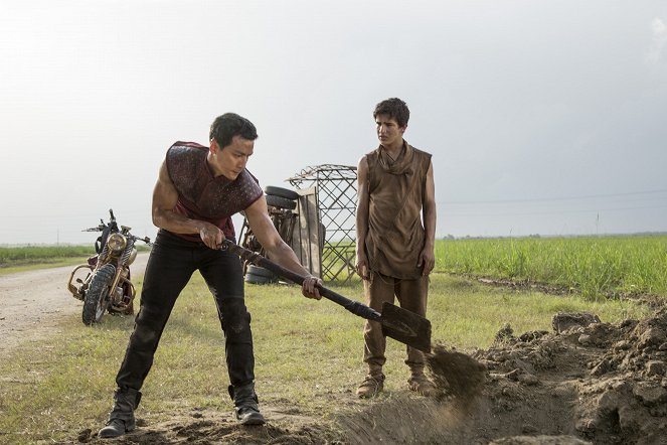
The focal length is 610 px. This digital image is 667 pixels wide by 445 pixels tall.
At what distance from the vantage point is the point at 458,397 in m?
4.00

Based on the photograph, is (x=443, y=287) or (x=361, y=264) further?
(x=443, y=287)

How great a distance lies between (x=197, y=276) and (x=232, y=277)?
13460 millimetres

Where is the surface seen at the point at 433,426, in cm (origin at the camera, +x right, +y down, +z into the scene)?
(63, 128, 385)

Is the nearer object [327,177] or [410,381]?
[410,381]

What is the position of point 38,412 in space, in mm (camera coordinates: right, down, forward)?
(-2076, 1335, 4301)

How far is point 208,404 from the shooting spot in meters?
4.29

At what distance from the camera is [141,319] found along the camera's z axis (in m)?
3.49

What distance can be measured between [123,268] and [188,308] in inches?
64.5

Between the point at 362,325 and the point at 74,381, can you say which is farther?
the point at 362,325

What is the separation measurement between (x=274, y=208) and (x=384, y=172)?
30.2 ft

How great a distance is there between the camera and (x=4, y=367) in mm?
5879

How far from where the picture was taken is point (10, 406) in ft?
14.6

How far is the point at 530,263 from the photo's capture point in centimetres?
1389

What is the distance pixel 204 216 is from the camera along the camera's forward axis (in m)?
3.51

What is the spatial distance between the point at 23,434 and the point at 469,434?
2765mm

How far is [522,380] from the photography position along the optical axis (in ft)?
13.9

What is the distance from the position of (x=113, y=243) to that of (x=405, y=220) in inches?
198

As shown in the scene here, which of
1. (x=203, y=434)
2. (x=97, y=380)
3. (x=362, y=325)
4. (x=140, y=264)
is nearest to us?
(x=203, y=434)

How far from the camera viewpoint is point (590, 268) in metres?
12.0

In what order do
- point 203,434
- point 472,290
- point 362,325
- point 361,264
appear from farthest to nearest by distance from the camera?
point 472,290 → point 362,325 → point 361,264 → point 203,434

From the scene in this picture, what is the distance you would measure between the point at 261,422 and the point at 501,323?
5.18m

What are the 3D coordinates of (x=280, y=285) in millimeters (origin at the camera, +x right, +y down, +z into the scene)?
(-1133, 1337, 12984)
